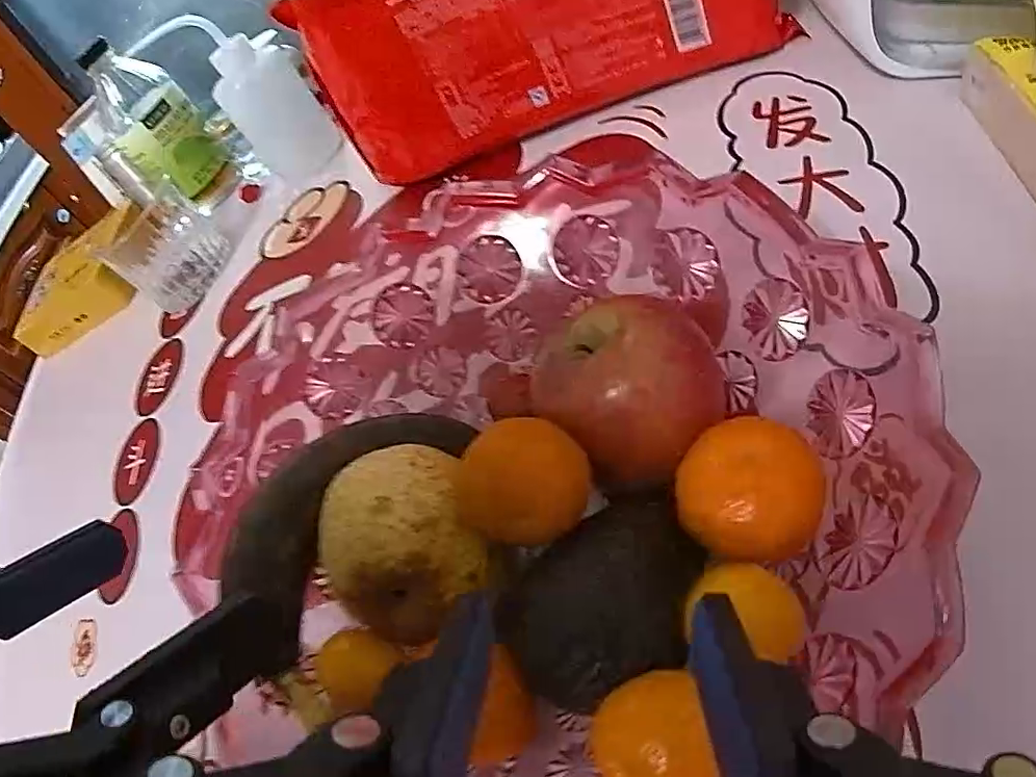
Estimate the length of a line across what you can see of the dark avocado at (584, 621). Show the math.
Actual size ≈ 6.6 cm
Opposite edges: (518, 665), (699, 546)
Size in pixels = sqrt((699 - 518)^2 + (665 - 546)^2) = 217 px
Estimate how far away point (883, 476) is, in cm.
17.2
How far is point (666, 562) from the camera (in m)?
0.18
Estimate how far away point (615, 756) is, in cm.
14.6
